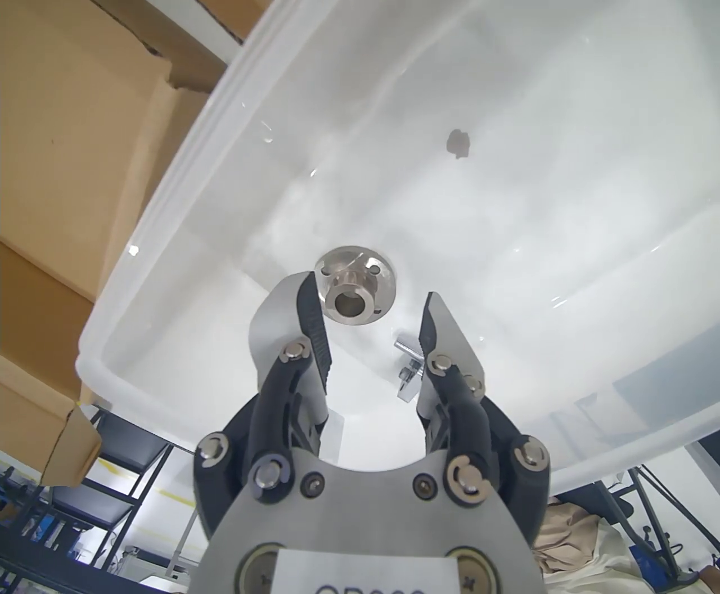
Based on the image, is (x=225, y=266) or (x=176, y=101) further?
(x=225, y=266)

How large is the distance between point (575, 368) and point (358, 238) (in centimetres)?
20.1

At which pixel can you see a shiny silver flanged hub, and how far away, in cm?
[351, 284], 15.7 cm

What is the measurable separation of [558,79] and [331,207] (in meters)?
0.123

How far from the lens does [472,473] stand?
5.9 cm

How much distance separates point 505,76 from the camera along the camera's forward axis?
4.48 inches

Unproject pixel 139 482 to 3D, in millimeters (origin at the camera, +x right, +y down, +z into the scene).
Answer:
(-1515, 1271, 1747)

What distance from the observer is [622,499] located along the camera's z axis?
2.819 ft

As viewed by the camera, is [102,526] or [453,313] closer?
[453,313]

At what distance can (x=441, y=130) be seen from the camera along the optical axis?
12.8 cm

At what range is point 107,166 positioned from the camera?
14.4cm

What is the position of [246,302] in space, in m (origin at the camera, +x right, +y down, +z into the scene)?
(-0.078, 0.003, 0.187)

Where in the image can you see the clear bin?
(169, 185)

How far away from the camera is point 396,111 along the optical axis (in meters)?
0.125

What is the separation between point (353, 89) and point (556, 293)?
17.0cm

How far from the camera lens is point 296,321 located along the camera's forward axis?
4.05 inches

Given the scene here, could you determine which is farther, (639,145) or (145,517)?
(145,517)

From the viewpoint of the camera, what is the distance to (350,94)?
12.0 cm

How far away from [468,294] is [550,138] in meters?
0.095
